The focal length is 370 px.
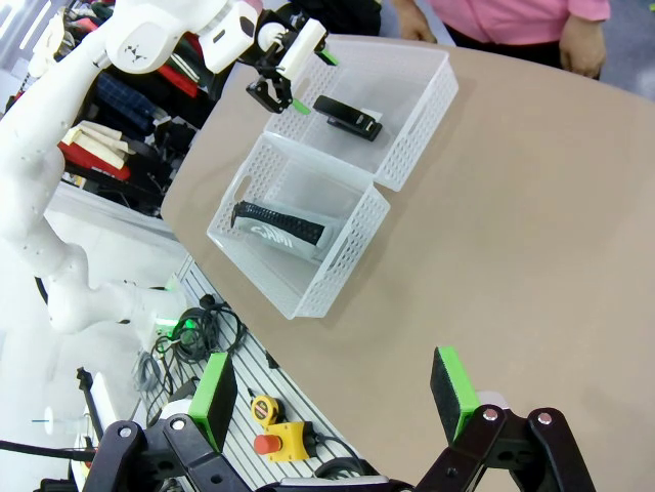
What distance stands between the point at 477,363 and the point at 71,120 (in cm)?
65.6

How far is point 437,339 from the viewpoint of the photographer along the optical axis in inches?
16.95

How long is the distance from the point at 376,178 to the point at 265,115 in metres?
0.442

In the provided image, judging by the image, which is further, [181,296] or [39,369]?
[39,369]

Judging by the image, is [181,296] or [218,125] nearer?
[218,125]

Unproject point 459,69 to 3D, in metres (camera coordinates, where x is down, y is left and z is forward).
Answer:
(-0.291, -0.207, 0.514)

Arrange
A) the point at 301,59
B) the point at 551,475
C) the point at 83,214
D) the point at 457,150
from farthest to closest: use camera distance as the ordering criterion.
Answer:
the point at 83,214, the point at 457,150, the point at 301,59, the point at 551,475

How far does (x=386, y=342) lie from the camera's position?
0.472 meters

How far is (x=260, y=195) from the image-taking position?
695mm

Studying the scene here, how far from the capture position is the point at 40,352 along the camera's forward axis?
3.966 ft

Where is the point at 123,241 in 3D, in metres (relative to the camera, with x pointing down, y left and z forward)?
(-0.064, 1.098, 1.793)

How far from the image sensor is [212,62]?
15.20 inches

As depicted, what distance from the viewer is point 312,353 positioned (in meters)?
0.537

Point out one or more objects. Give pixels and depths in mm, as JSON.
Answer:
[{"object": "brown table", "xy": [533, 257], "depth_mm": 384}]

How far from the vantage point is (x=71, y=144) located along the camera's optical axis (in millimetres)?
1520

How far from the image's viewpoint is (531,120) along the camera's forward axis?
0.423 meters

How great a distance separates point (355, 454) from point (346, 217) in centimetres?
41.1

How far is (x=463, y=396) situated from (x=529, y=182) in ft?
1.287
